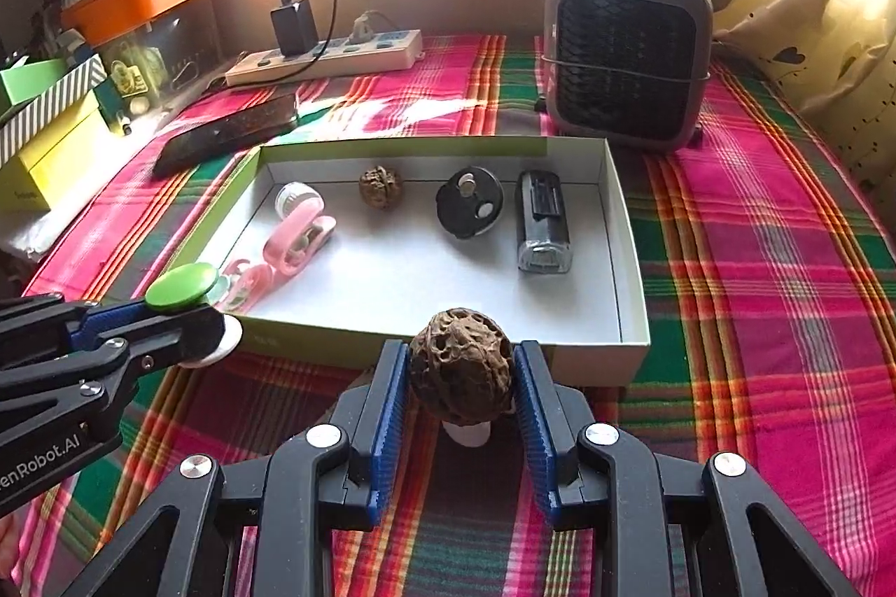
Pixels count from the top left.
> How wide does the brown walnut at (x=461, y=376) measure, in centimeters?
2.9 cm.
